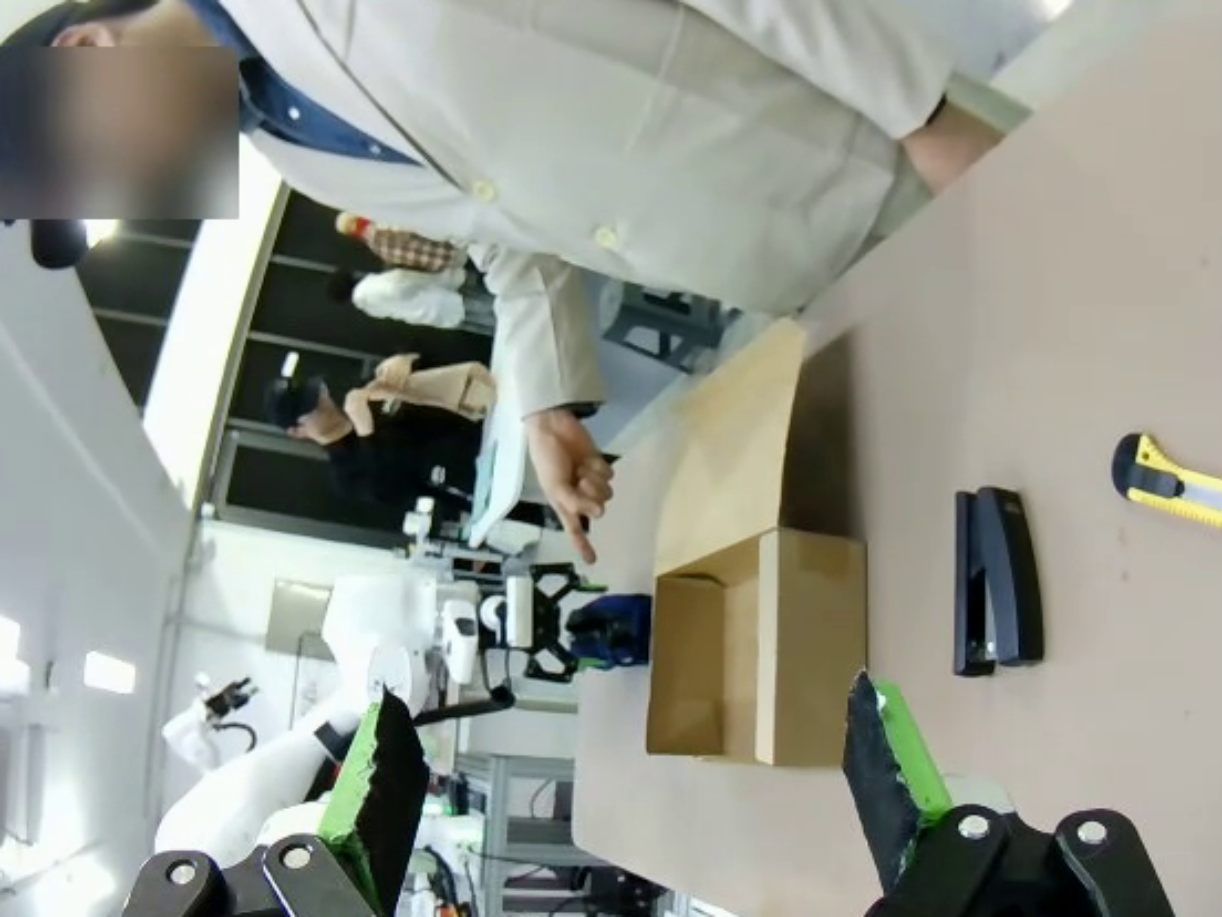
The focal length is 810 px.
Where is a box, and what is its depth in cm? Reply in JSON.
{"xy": [786, 625], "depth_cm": 59.0}
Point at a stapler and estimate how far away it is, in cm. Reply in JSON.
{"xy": [995, 534], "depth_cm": 46.9}
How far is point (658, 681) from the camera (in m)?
0.794
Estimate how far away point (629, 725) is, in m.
1.040
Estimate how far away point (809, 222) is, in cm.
71.8
